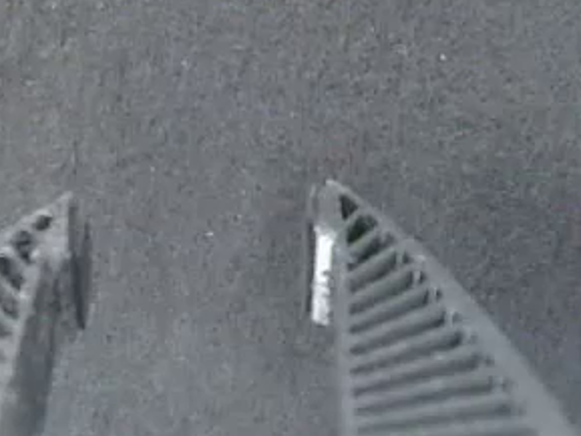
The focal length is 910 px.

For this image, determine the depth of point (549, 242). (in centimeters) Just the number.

18.8

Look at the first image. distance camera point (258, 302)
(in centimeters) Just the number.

18.3

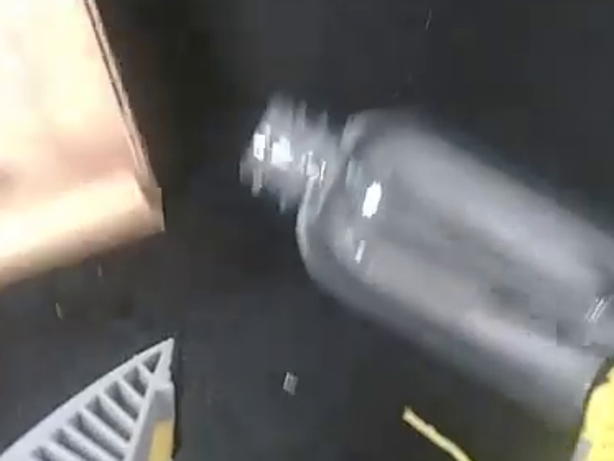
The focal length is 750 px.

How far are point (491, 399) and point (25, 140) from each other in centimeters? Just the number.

13.9

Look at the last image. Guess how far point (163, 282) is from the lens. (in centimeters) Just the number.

19.4

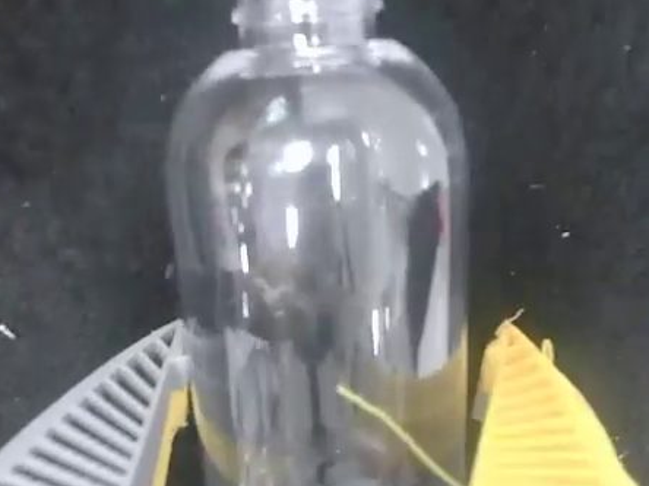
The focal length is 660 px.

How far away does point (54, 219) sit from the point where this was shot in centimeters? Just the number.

11.6

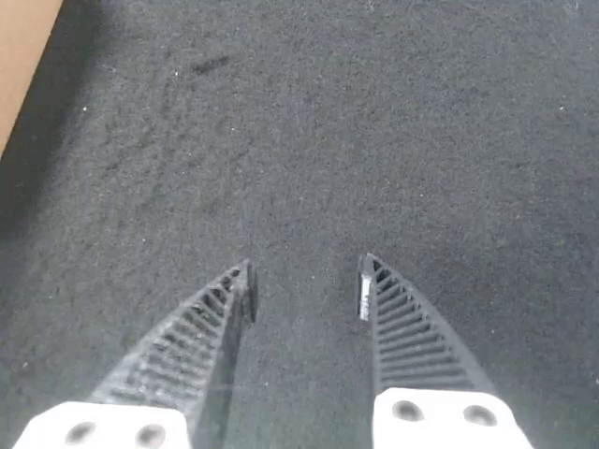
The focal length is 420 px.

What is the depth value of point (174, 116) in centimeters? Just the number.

20.7

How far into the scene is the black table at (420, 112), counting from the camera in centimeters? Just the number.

19.9

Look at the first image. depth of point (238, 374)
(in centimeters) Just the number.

18.1

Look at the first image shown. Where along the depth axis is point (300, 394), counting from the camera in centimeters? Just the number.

18.2

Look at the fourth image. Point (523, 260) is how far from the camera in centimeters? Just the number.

17.9

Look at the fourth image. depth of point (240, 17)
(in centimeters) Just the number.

21.9

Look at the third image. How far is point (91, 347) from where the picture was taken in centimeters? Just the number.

12.2

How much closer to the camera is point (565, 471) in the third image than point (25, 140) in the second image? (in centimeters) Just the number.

10.1

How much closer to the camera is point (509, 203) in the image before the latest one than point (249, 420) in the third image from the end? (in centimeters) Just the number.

5.1

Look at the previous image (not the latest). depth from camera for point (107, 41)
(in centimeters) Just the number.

11.4

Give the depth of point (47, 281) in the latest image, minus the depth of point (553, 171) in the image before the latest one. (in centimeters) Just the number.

4.8

